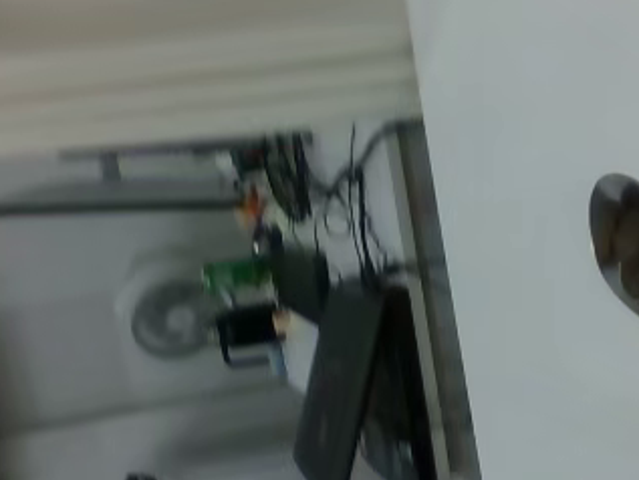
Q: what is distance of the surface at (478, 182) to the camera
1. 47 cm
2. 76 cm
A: 2. 76 cm
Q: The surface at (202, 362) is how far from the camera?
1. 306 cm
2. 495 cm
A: 1. 306 cm
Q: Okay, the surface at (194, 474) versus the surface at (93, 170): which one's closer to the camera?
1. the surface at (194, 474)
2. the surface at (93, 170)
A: 2. the surface at (93, 170)
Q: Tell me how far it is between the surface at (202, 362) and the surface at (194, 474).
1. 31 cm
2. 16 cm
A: 1. 31 cm
